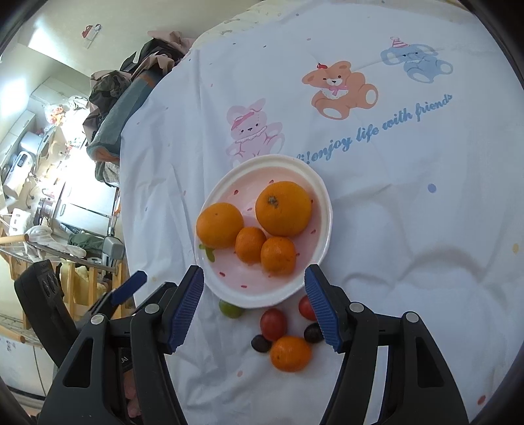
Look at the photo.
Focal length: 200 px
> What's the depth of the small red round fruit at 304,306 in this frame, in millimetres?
The z-distance from the camera to the small red round fruit at 304,306 is 183 millimetres.
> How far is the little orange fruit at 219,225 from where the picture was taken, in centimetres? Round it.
The little orange fruit at 219,225 is at a depth of 25 centimetres.
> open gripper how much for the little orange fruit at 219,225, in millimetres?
The true width of the little orange fruit at 219,225 is 63 millimetres.
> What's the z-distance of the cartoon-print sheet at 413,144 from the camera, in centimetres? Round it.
From the viewpoint of this photo, the cartoon-print sheet at 413,144 is 17 centimetres away.
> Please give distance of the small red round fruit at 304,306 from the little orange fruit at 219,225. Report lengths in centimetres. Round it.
The distance separating the small red round fruit at 304,306 and the little orange fruit at 219,225 is roughly 14 centimetres.
